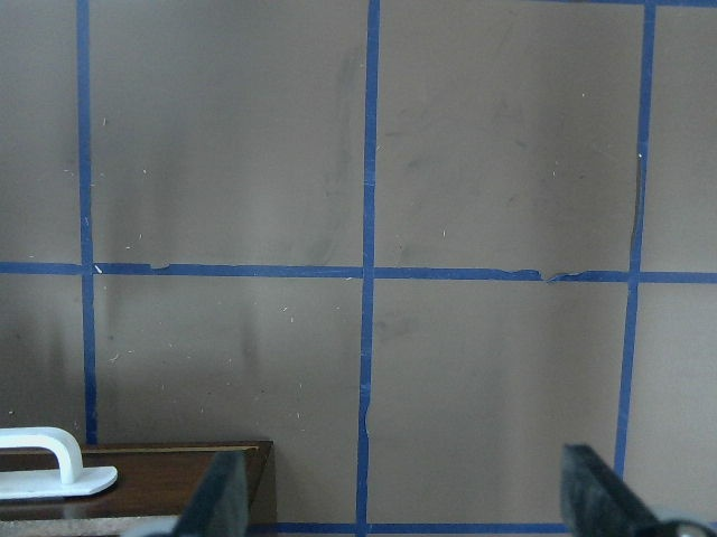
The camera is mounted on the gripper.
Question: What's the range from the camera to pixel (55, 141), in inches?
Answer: Roughly 17.2 in from the viewpoint.

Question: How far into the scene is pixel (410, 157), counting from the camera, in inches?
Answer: 17.5 in, roughly.

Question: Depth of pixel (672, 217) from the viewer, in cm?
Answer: It's about 45.6 cm away.

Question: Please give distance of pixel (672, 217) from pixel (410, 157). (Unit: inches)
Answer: It comes to 9.3 in.

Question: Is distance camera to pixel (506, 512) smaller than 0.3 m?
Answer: no

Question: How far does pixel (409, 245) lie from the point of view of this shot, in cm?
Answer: Roughly 45.3 cm from the viewpoint.

